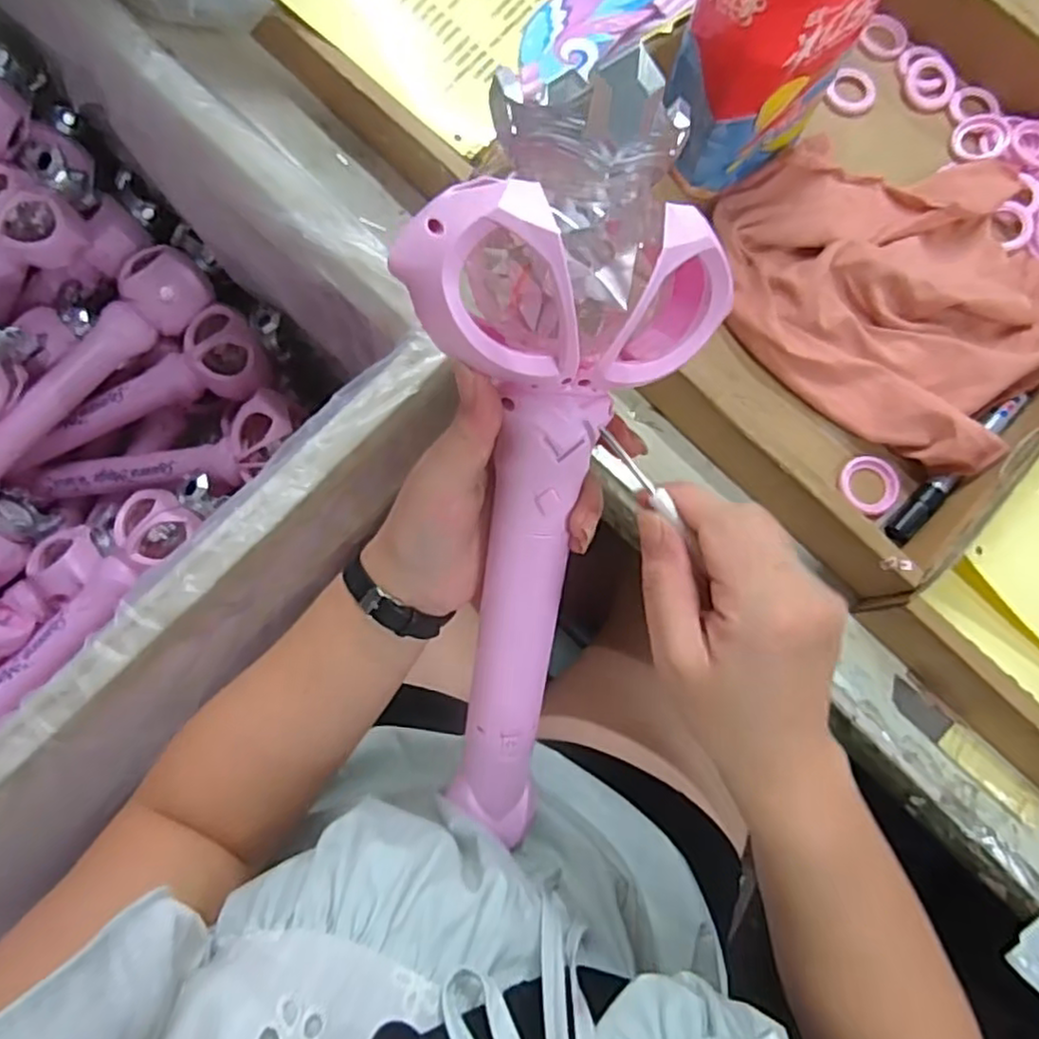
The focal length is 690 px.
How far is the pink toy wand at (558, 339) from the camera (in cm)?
29.7
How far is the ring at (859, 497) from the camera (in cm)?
43.2
